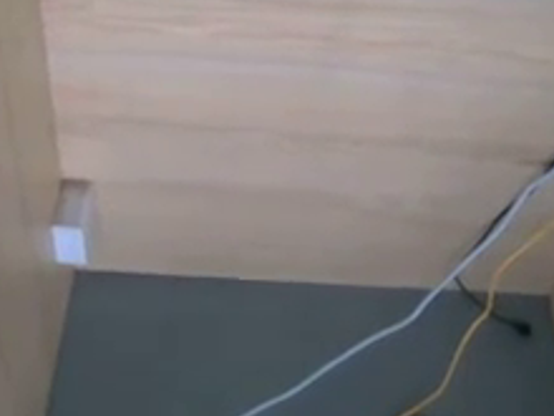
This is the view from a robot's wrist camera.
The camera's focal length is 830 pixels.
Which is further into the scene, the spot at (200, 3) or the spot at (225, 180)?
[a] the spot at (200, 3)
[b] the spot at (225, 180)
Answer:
[b] the spot at (225, 180)
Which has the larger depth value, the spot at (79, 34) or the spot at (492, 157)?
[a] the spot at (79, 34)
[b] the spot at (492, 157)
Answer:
[b] the spot at (492, 157)
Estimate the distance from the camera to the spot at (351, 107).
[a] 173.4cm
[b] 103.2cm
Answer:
[b] 103.2cm
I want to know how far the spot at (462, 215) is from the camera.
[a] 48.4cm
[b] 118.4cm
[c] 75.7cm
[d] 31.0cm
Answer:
[b] 118.4cm
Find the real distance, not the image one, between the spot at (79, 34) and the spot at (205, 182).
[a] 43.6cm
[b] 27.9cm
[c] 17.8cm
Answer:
[b] 27.9cm
